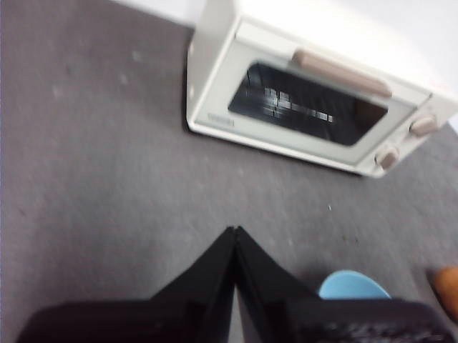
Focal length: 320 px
Judging by the camera view, is the handle at (312, 63) within 600 millimeters of the gripper's fingertips, straight-line?

Yes

If the blue bowl at (344, 284) had to go to where the handle at (312, 63) is, what would the move be in the camera's left/right, up/down and forward/back directions? I need it in mm. A rough figure will do.

Left by 39 millimeters / up by 249 millimeters / back by 10 millimeters

